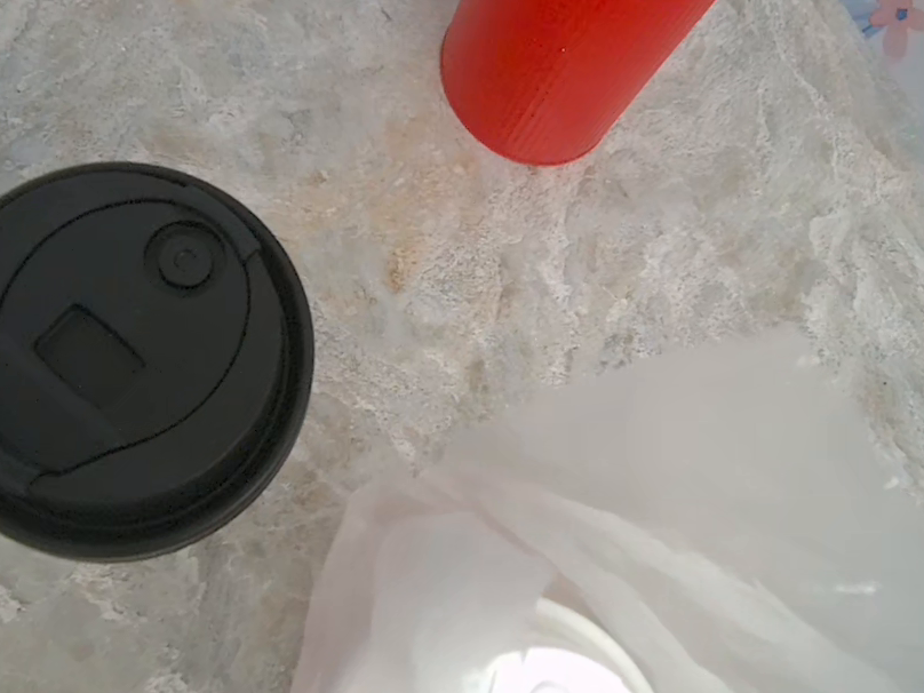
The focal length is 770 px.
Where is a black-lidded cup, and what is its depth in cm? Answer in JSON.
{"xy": [111, 325], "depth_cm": 16.8}
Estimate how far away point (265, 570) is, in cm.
32.9
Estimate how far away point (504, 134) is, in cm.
40.6
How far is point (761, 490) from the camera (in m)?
0.392
